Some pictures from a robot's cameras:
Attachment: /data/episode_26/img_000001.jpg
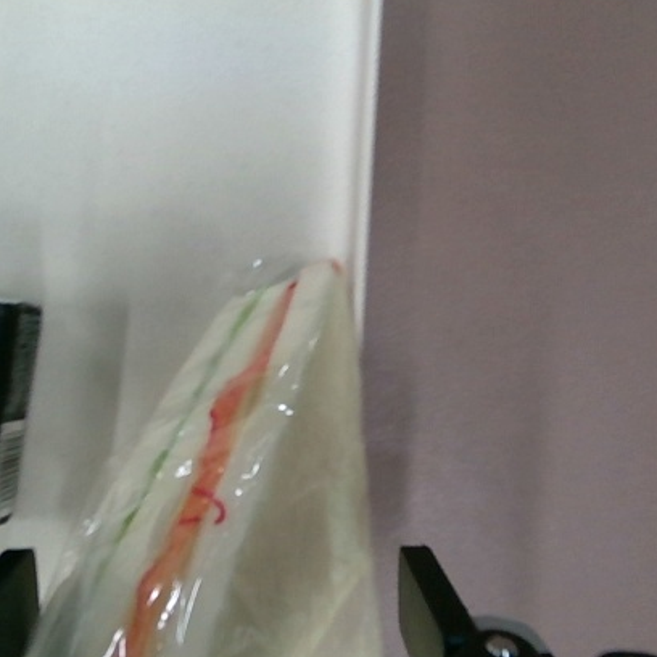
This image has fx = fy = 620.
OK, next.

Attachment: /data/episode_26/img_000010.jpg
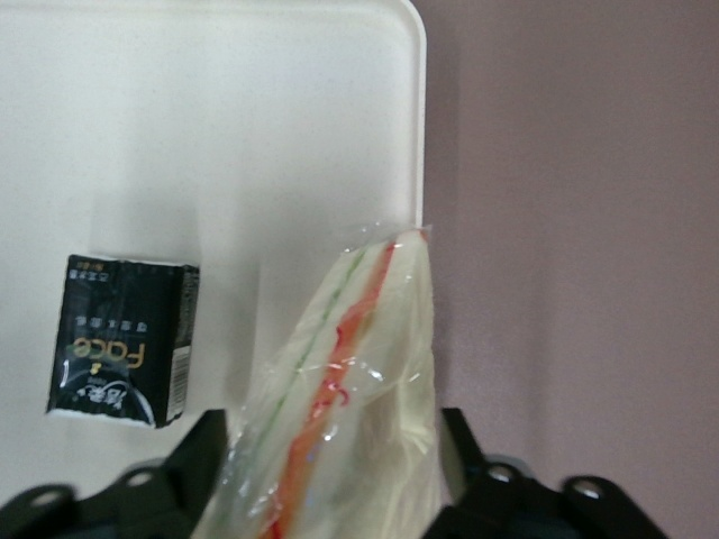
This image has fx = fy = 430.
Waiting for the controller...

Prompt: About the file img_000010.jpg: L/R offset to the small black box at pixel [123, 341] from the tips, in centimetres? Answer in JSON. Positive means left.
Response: {"left_cm": 9.7}

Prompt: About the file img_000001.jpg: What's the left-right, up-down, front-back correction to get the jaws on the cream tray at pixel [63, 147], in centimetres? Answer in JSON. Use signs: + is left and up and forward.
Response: {"left_cm": 6.3, "up_cm": 11.3, "forward_cm": 8.2}

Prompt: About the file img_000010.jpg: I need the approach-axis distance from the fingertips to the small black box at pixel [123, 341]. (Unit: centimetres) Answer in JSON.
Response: {"estimate_cm": 3.8}

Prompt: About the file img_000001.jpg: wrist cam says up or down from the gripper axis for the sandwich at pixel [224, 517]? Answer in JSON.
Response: {"estimate": "up"}

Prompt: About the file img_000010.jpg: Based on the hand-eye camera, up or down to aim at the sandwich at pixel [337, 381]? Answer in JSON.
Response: {"estimate": "up"}

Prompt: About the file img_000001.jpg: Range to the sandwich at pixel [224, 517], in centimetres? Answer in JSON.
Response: {"estimate_cm": 14.2}

